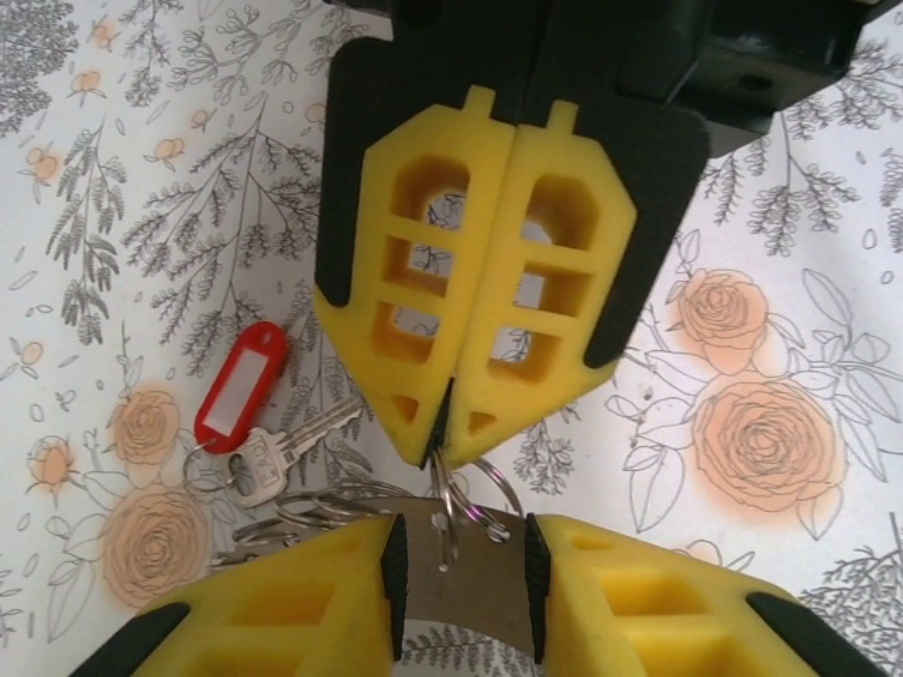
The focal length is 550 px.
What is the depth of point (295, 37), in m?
0.241
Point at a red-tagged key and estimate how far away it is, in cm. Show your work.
Pixel: (249, 373)
Endpoints: (209, 450), (273, 324)
Apparent size = √((273 - 209)² + (450 - 324)²) = 141 px
Actual size ≈ 4.8 cm
Depth = focal length × actual size / apparent size = 550 × 4.8 / 141 = 18.7 cm
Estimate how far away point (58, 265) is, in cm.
22.7
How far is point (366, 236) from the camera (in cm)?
8.4
